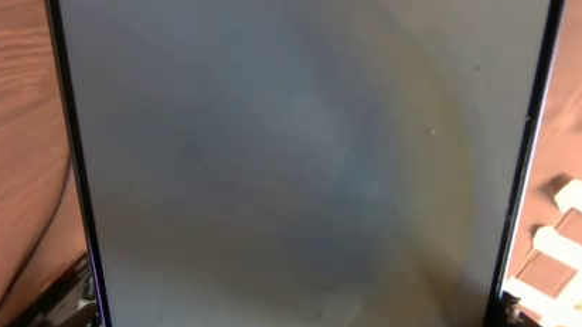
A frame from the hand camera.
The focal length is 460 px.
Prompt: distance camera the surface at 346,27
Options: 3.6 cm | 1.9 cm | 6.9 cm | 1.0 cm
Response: 6.9 cm

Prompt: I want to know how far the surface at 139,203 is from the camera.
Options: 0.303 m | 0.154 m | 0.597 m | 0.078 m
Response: 0.078 m

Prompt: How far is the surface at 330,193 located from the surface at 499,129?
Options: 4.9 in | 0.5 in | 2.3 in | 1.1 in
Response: 1.1 in

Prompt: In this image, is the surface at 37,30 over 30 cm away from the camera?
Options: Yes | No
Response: Yes

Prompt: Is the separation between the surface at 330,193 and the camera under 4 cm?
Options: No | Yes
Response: No

